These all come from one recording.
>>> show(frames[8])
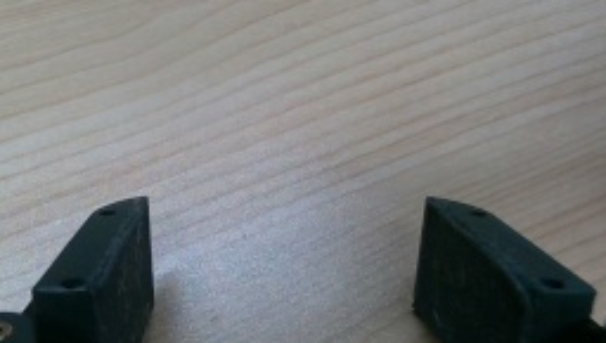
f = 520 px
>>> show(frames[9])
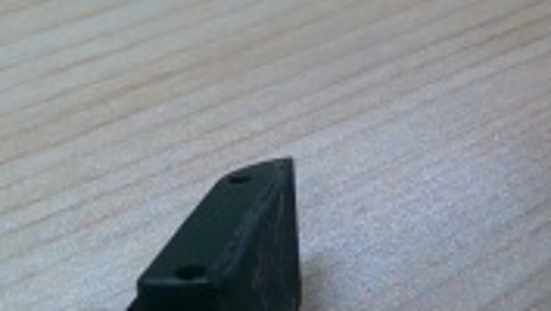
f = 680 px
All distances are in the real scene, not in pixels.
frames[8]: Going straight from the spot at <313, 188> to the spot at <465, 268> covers 0.050 metres.
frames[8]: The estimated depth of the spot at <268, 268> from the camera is 0.112 metres.
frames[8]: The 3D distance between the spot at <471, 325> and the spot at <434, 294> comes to 0.013 metres.
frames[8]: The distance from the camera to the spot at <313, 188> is 0.125 metres.
